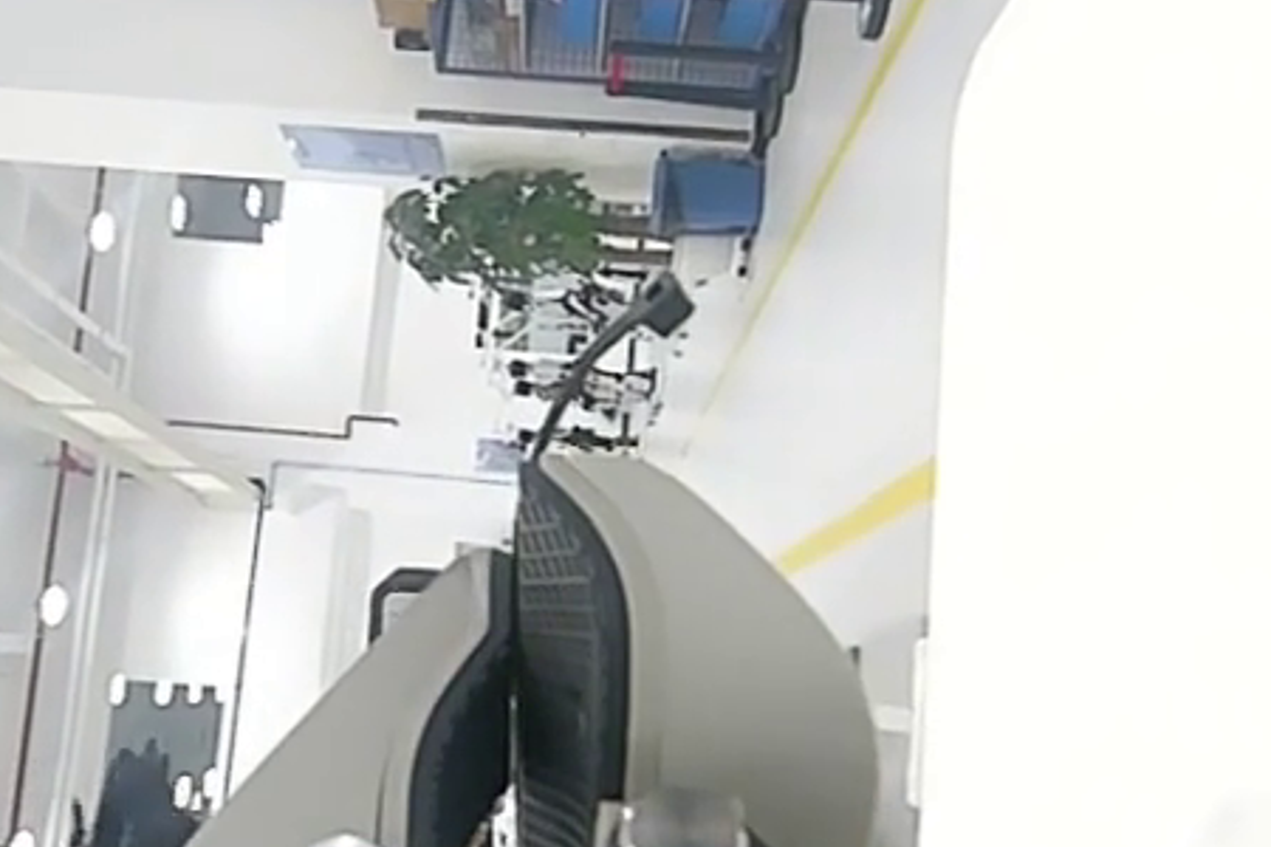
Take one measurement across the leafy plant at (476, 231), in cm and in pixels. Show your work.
Actual size ~ 102.0 cm
Edges: (388, 231), (603, 231)
Apparent size = 603 - 388 = 215 px
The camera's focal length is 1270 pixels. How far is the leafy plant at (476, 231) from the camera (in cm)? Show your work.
Distance = focal length * actual size / apparent size = 1270 * 102.0 / 215 = 602.5 cm
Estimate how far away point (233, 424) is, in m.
8.18
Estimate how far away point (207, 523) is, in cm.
839.9
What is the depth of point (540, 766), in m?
0.12
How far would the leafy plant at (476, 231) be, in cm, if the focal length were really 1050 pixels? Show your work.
Distance = focal length * actual size / apparent size = 1050 * 102.0 / 215 = 498.1 cm
